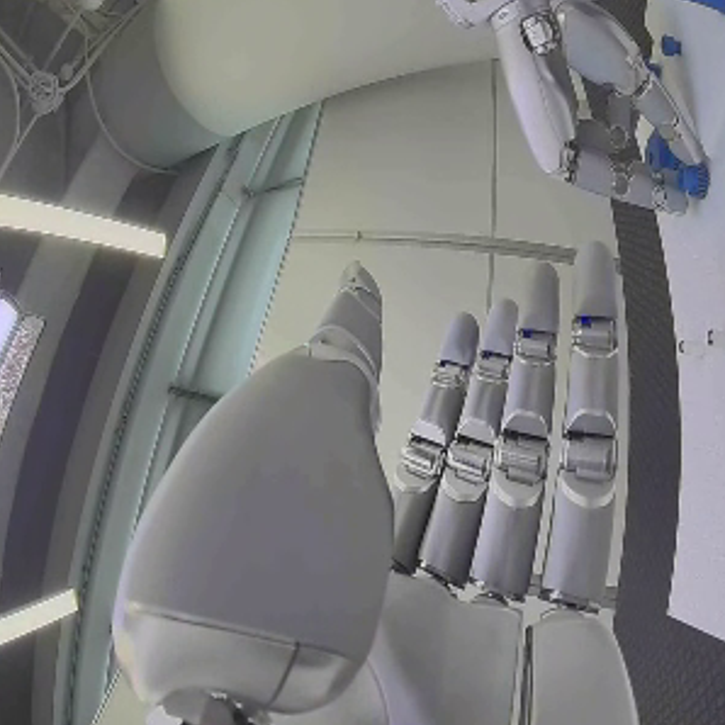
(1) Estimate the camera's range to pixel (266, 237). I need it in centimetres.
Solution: That's 198.2cm.
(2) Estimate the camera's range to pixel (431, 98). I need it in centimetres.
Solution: That's 140.0cm.
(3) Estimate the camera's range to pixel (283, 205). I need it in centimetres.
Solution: That's 199.5cm.
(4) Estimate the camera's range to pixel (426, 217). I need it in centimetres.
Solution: That's 126.8cm.
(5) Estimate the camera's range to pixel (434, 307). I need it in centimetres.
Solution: That's 117.8cm.
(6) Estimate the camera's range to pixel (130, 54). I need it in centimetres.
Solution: That's 113.0cm.
